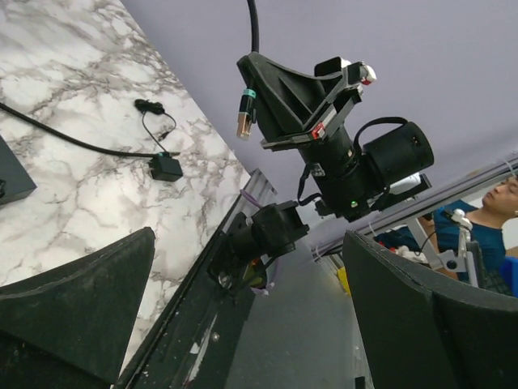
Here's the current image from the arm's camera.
The adapter at pixel 166,169 width (inches)? Digits only.
Answer: 2.1
Which one is deeper in the image, the adapter at pixel 166,169 or the black box at pixel 19,185?
Answer: adapter
Tell me the distance from the viewpoint to the marble. [inches] Digits only.
Answer: 20.2
